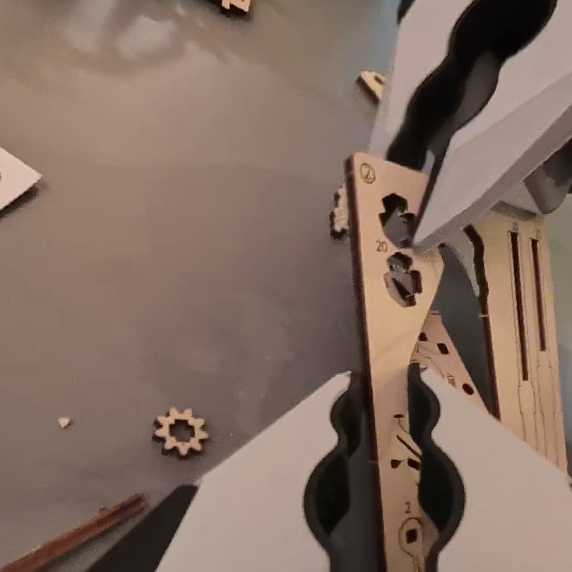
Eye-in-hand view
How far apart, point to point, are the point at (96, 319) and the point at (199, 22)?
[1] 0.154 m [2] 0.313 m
[1]
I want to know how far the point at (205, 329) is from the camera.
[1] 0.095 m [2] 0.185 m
[2]
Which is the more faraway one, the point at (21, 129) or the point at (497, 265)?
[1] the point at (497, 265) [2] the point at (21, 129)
[2]
